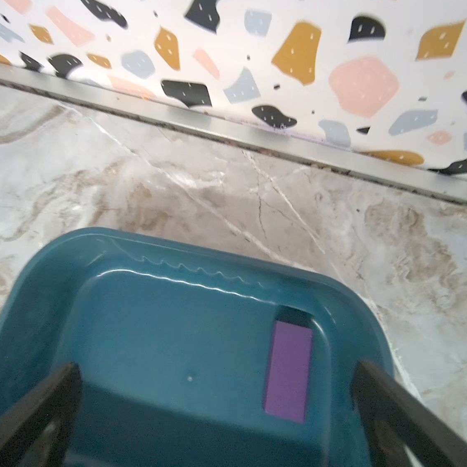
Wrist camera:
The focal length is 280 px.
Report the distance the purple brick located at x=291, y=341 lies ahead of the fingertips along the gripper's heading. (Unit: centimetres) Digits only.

9.1

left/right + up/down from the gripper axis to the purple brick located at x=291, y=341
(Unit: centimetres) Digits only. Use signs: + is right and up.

+5.5, -8.9

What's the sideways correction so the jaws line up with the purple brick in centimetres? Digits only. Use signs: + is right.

+5.5

